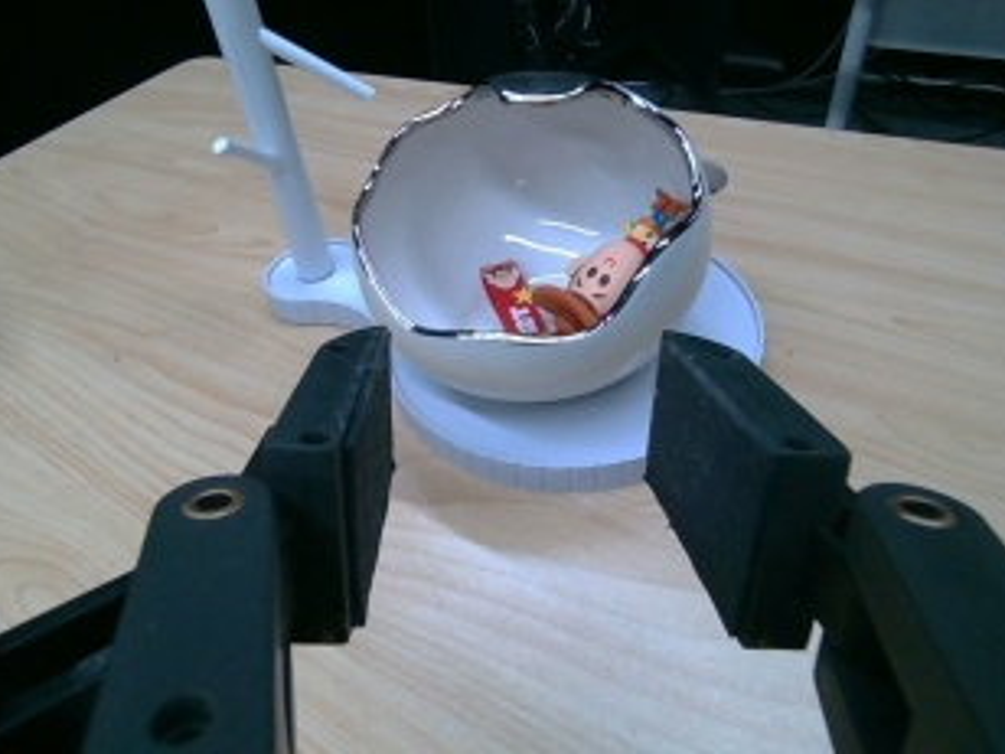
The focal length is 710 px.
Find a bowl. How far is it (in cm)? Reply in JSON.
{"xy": [530, 217], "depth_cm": 32.6}
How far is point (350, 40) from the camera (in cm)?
146.7
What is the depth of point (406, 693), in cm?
22.6
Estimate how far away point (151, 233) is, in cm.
46.8
